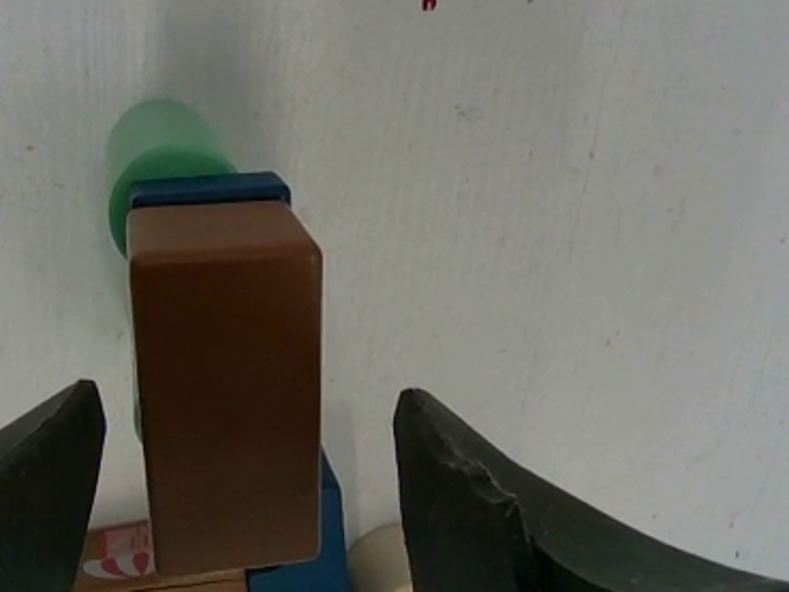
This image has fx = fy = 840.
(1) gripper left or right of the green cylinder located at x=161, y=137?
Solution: Right
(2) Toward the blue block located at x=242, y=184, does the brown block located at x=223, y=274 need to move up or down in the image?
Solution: Up
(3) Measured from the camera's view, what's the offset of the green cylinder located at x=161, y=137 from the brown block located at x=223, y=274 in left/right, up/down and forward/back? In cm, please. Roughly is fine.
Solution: Left by 2 cm, then up by 3 cm, then forward by 5 cm
